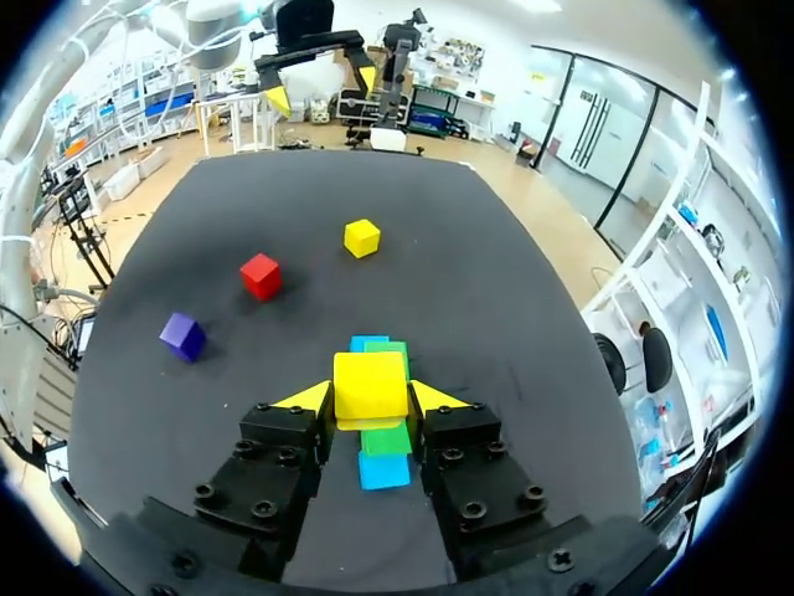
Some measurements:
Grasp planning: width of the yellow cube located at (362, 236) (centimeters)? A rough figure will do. Somewhere near 4 centimeters.
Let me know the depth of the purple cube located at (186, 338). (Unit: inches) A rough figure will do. Roughly 7 inches.
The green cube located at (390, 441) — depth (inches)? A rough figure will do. 6 inches, roughly.
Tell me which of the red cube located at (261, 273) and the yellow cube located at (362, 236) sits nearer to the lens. The red cube, by the look of it.
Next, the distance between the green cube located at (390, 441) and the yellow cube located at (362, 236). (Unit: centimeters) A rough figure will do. It comes to 22 centimeters.
